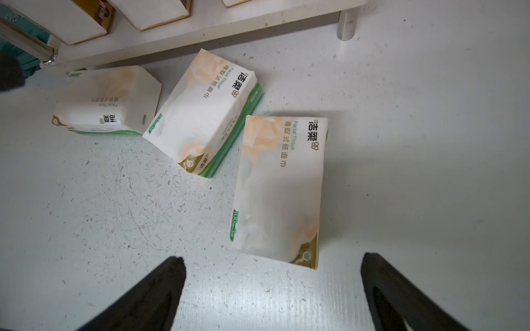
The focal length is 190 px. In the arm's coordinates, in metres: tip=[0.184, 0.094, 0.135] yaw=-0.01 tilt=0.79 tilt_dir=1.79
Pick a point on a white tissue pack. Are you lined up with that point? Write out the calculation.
White tissue pack: at (275, 219)
Spot straight below the gripper: (288, 248)
Error right in the image ≈ -0.012 m
Error up in the image ≈ 0.023 m
Image right, in the arm's axes = (cos(yaw), sin(yaw)) = (cos(-0.01), sin(-0.01)) = (1.000, -0.010)
Image up, in the arm's axes = (-sin(yaw), cos(yaw)) = (0.010, 1.000)
Move = error right · image right + error up · image up = -0.012 · (1.000, -0.010) + 0.023 · (0.010, 1.000) = (-0.012, 0.023) m
Target = tip + move = (0.184, 0.094) + (-0.012, 0.023) = (0.172, 0.117) m
Length of the move = √((-0.012)² + 0.023²) = 0.026 m
Lined up (within 0.02 m)? 0.026 ≥ 0.02, so no
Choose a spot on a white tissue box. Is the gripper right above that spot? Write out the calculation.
White tissue box: at (107, 102)
Spot straight below the gripper: (288, 248)
Error right in the image ≈ -0.254 m
Error up in the image ≈ 0.170 m
Image right, in the arm's axes = (cos(yaw), sin(yaw)) = (cos(-0.01), sin(-0.01)) = (1.000, -0.010)
Image up, in the arm's axes = (-sin(yaw), cos(yaw)) = (0.010, 1.000)
Move = error right · image right + error up · image up = -0.254 · (1.000, -0.010) + 0.170 · (0.010, 1.000) = (-0.252, 0.173) m
Target = tip + move = (0.184, 0.094) + (-0.252, 0.173) = (-0.068, 0.267) m
Length of the move = √((-0.252)² + 0.173²) = 0.306 m
Lined up (within 0.02 m)? 0.306 ≥ 0.02, so no
